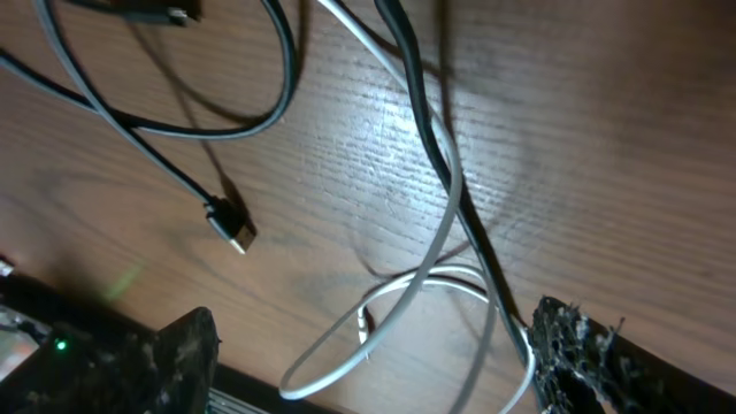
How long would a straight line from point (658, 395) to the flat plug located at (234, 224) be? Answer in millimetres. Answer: Somewhere around 182 millimetres.
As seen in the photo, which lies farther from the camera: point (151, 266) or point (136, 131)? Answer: Point (151, 266), by depth.
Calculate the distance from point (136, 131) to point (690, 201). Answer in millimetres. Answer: roughly 233 millimetres
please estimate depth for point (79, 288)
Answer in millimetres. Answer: About 352 millimetres from the camera.
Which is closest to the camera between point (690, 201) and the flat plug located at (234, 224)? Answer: That's point (690, 201).
